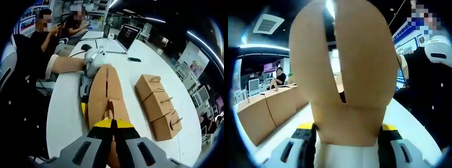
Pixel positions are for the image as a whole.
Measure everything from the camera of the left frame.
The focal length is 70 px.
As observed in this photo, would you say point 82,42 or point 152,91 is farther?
point 82,42

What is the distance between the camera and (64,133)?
0.505ft

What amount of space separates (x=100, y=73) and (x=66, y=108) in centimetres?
17.9

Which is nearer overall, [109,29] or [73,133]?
[73,133]

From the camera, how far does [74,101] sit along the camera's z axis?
9.38 inches

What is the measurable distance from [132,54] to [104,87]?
593 millimetres

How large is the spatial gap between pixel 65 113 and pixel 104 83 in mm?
179

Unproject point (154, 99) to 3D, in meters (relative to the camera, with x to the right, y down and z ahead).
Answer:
(0.148, 0.054, 0.233)

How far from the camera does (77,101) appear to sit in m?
0.241

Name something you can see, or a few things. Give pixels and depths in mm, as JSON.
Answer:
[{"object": "white worktop", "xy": [66, 115], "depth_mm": 196}]

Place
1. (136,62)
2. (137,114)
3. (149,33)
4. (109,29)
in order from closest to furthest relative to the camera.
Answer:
(137,114)
(136,62)
(109,29)
(149,33)

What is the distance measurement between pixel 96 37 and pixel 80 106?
831 mm

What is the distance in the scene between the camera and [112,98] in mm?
168

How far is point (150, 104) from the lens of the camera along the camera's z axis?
25.0cm

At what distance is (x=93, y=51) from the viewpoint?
7.56 inches

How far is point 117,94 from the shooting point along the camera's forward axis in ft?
0.582

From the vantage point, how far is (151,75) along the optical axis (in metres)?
0.314

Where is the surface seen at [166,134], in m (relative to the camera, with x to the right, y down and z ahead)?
(0.180, 0.171, 0.156)
